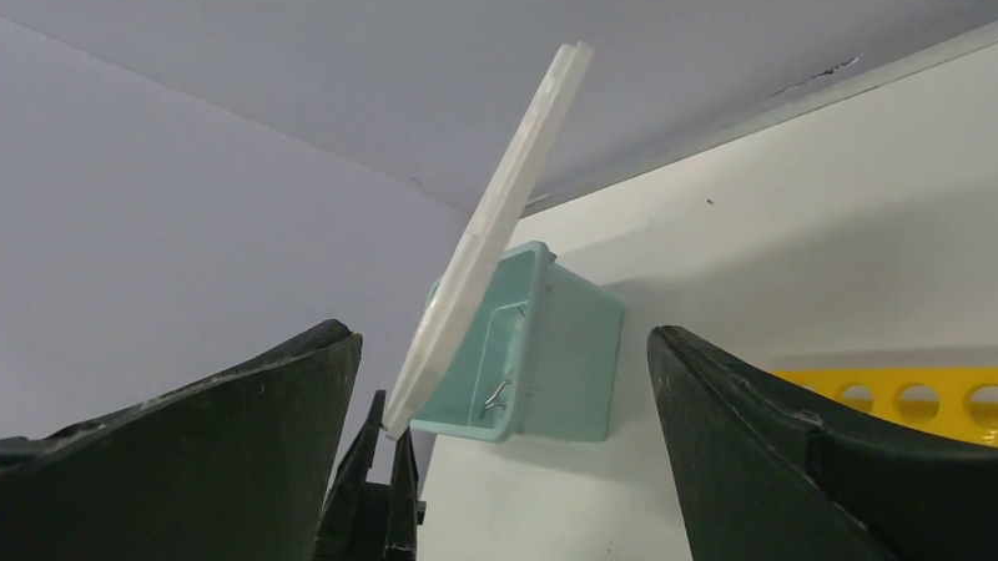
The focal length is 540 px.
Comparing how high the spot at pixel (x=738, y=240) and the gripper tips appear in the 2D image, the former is higher.
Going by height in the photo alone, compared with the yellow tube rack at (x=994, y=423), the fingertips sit higher.
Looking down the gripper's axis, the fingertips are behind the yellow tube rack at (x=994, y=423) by 2 centimetres.
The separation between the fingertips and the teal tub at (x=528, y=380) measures 38 centimetres.
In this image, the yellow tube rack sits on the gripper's right.
